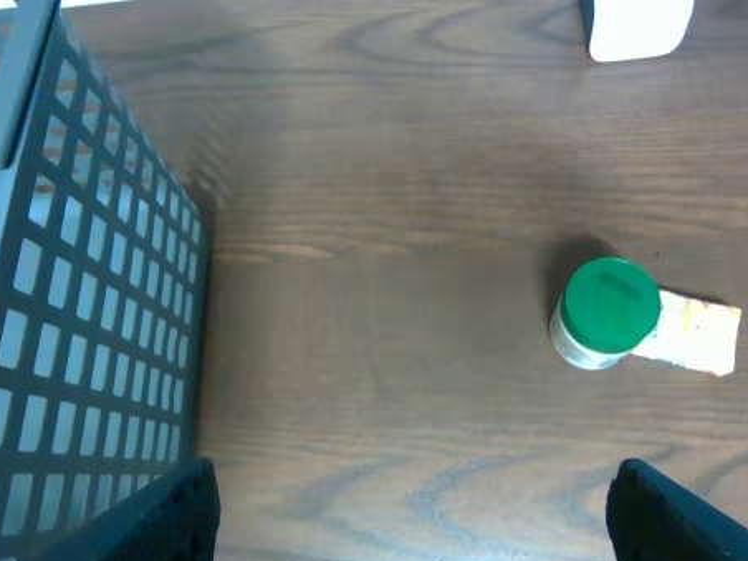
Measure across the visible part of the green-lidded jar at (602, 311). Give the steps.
Actual span ~ 6.1 cm
Edges: (572, 281), (636, 345)
Span in the image = sqrt((636 - 572)**2 + (345 - 281)**2) = 91 px
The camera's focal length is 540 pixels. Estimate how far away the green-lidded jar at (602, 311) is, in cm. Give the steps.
Distance from the camera = focal length * actual span / span in the image = 540 * 6.1 / 91 = 36.2 cm
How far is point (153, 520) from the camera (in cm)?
7.6
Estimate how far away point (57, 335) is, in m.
0.268
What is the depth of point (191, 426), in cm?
44.3
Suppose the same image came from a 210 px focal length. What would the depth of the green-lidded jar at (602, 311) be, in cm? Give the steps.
Distance from the camera = focal length * actual span / span in the image = 210 * 6.1 / 91 = 14.1 cm
